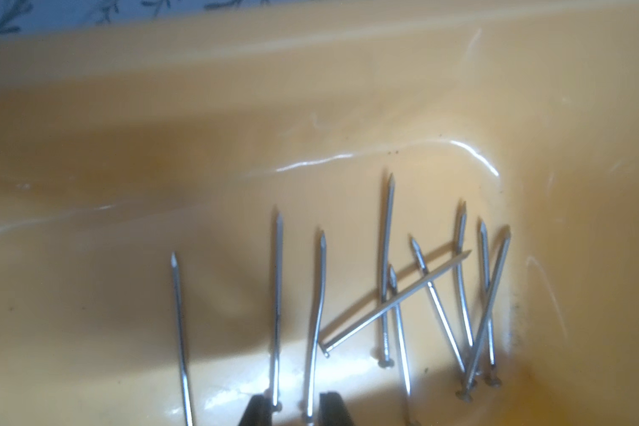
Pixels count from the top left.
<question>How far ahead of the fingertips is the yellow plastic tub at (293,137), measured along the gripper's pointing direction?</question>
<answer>4.1 centimeters</answer>
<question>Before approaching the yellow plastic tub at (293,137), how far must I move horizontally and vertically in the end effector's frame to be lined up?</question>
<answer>0.1 centimeters to the right, 7.5 centimeters up</answer>
